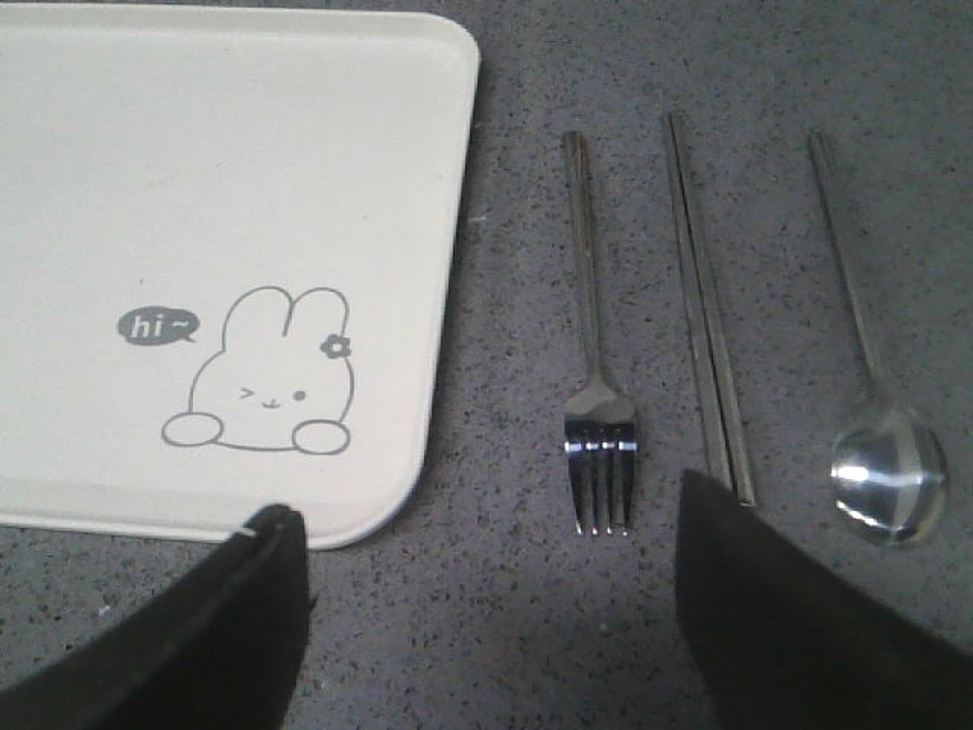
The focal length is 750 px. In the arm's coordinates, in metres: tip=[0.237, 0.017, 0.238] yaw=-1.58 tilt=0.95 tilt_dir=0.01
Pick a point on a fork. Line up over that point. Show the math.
Fork: pixel (596, 380)
Going straight down, the gripper lands at: (521, 696)
Error right in the picture: about 0.032 m
Error up in the picture: about 0.101 m
Picture right, in the arm's axes = (cos(yaw), sin(yaw)) = (cos(-1.58), sin(-1.58)) = (-0.009, -1.000)
Picture up, in the arm's axes = (-sin(yaw), cos(yaw)) = (1.000, -0.009)
Move = error right * picture right + error up * picture up = 0.032 * (-0.009, -1.000) + 0.101 * (1.000, -0.009) = (0.101, -0.033) m
Goal = tip + move = (0.237, 0.017) + (0.101, -0.033) = (0.338, -0.016) m
Length of the move = sqrt(0.101^2 + (-0.033)^2) = 0.106 m
Lined up already (within 0.02 m)? 0.106 >= 0.02, so no
